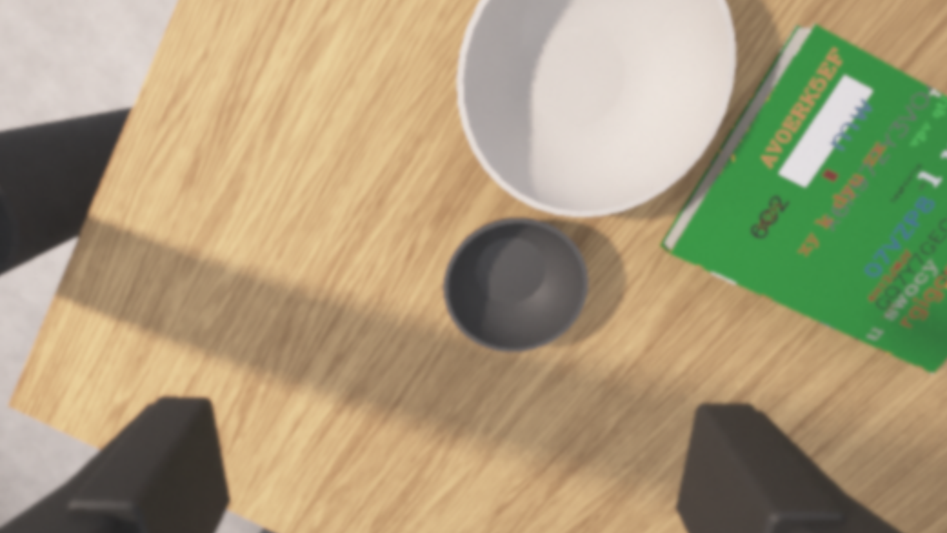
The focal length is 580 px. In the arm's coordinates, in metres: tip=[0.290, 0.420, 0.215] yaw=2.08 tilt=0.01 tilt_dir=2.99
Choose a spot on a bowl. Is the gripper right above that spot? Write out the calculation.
Bowl: pixel (597, 70)
Where the gripper would land: (451, 147)
Error right in the image ≈ 0.085 m
Error up in the image ≈ 0.046 m
Image right, in the arm's axes = (cos(yaw), sin(yaw)) = (cos(2.08), sin(2.08)) = (-0.487, 0.873)
Image up, in the arm's axes = (-sin(yaw), cos(yaw)) = (-0.873, -0.487)
Move = error right × image right + error up × image up = 0.085 × (-0.487, 0.873) + 0.046 × (-0.873, -0.487) = (-0.082, 0.052) m
Goal = tip + move = (0.290, 0.420) + (-0.082, 0.052) = (0.208, 0.472) m
Distance to move = √((-0.082)² + 0.052²) = 0.097 m
Lined up (within 0.02 m)? 0.097 ≥ 0.02, so no
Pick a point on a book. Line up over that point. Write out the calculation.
Book: pixel (862, 202)
Where the gripper would land: (451, 147)
Error right in the image ≈ 0.251 m
Error up in the image ≈ -0.028 m
Image right, in the arm's axes = (cos(yaw), sin(yaw)) = (cos(2.08), sin(2.08)) = (-0.487, 0.873)
Image up, in the arm's axes = (-sin(yaw), cos(yaw)) = (-0.873, -0.487)
Move = error right × image right + error up × image up = 0.251 × (-0.487, 0.873) + (-0.028) × (-0.873, -0.487) = (-0.098, 0.233) m
Goal = tip + move = (0.290, 0.420) + (-0.098, 0.233) = (0.192, 0.653) m
Distance to move = √((-0.098)² + 0.233²) = 0.253 m
Lined up before the move (within 0.02 m)? 0.253 ≥ 0.02, so no
